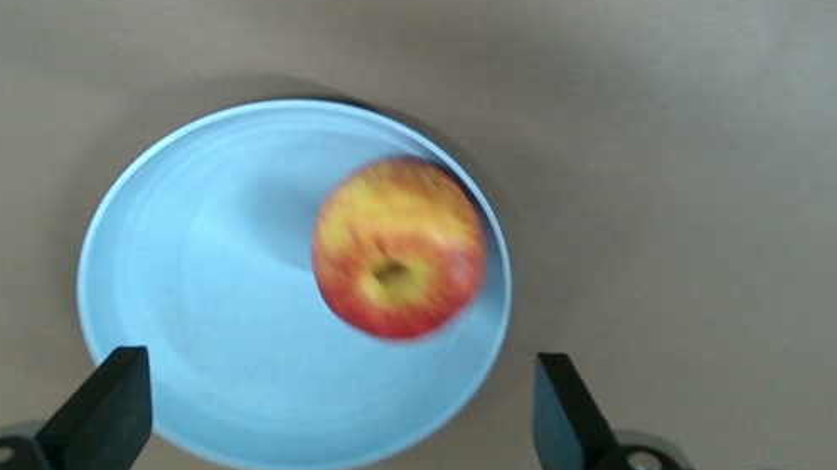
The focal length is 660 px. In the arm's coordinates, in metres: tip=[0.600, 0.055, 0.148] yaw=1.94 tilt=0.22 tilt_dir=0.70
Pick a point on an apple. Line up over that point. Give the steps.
Apple: pixel (399, 255)
Going straight down, the gripper lands at: (339, 226)
Offset right in the image ≈ 0.023 m
Offset up in the image ≈ -0.010 m
Image right, in the arm's axes = (cos(yaw), sin(yaw)) = (cos(1.94), sin(1.94)) = (-0.361, 0.933)
Image up, in the arm's axes = (-sin(yaw), cos(yaw)) = (-0.933, -0.361)
Move = offset right × image right + offset up × image up = 0.023 × (-0.361, 0.933) + (-0.010) × (-0.933, -0.361) = (0.001, 0.025) m
Goal = tip + move = (0.600, 0.055) + (0.001, 0.025) = (0.601, 0.080) m
Length of the move = √(0.001² + 0.025²) = 0.025 m
Already lined up (within 0.02 m)? 0.025 ≥ 0.02, so no
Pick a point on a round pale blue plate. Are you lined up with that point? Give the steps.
Round pale blue plate: pixel (268, 384)
Going straight down, the gripper lands at: (339, 226)
Offset right in the image ≈ -0.041 m
Offset up in the image ≈ -0.113 m
Image right, in the arm's axes = (cos(yaw), sin(yaw)) = (cos(1.94), sin(1.94)) = (-0.361, 0.933)
Image up, in the arm's axes = (-sin(yaw), cos(yaw)) = (-0.933, -0.361)
Move = offset right × image right + offset up × image up = -0.041 × (-0.361, 0.933) + (-0.113) × (-0.933, -0.361) = (0.120, 0.003) m
Goal = tip + move = (0.600, 0.055) + (0.120, 0.003) = (0.720, 0.058) m
Length of the move = √(0.120² + 0.003²) = 0.120 m
Lined up (within 0.02 m)? 0.120 ≥ 0.02, so no
